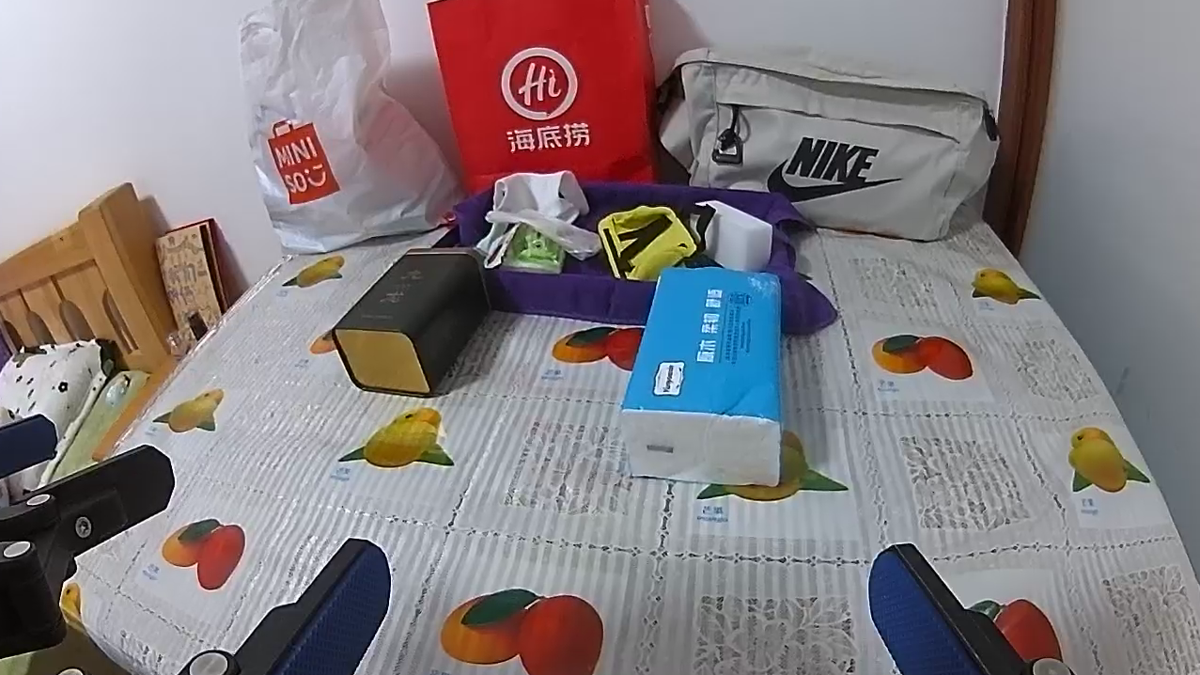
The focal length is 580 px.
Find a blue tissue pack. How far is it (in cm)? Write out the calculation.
Pixel: (699, 414)
Opposite edges: (631, 371), (779, 378)
Span in pixels = √((779 - 631)² + (378 - 371)²) = 148 px
Physical span ≈ 8.5 cm
Depth = focal length · physical span / span in pixels = 580 · 8.5 / 148 = 33.3 cm
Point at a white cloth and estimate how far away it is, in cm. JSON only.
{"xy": [542, 201], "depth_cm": 59.8}
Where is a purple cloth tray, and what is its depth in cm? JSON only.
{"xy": [584, 290], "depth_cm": 46.8}
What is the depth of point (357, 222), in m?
0.61
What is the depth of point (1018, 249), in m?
0.69
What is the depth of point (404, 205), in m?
0.62
